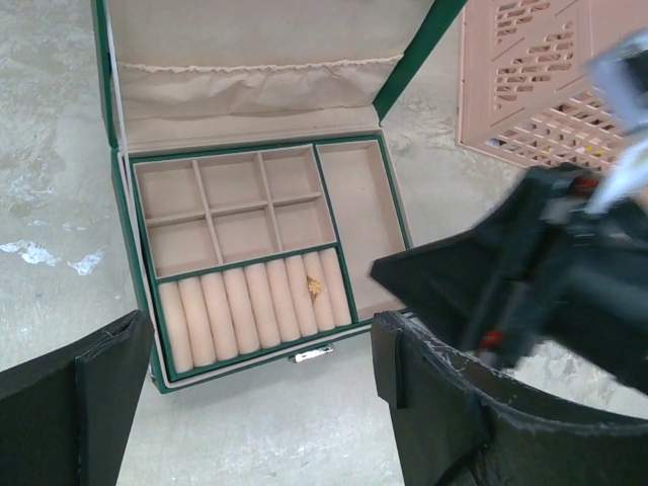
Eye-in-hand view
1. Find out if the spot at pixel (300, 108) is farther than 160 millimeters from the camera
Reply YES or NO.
YES
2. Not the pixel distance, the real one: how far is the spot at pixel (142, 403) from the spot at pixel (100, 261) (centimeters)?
11.4 centimeters
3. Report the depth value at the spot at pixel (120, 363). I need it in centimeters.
11.3 centimeters
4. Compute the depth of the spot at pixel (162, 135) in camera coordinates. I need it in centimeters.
30.4 centimeters
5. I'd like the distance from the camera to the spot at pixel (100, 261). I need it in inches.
12.8 inches
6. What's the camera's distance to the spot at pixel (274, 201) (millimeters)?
338 millimeters
